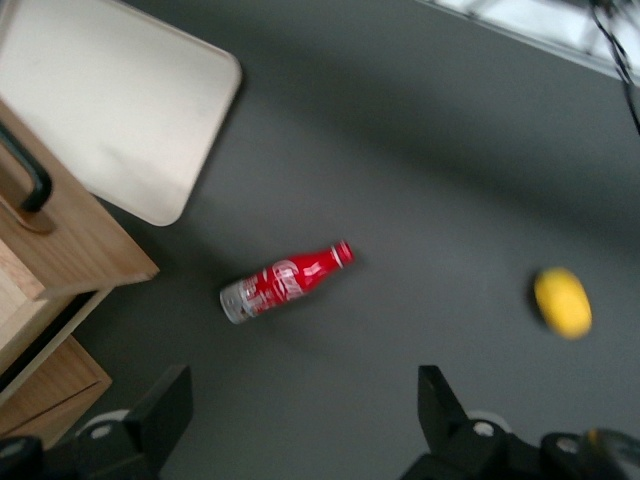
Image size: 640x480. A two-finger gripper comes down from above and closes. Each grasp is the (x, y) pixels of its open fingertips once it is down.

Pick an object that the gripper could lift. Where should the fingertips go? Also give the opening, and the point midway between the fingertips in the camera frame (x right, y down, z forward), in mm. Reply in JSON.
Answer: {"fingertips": [[529, 314], [589, 290]], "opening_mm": 82, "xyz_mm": [309, 82, 502]}

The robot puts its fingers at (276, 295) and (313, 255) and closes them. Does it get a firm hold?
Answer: No

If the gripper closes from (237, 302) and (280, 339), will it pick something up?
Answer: No

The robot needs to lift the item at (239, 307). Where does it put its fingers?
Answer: [[274, 256], [297, 303]]

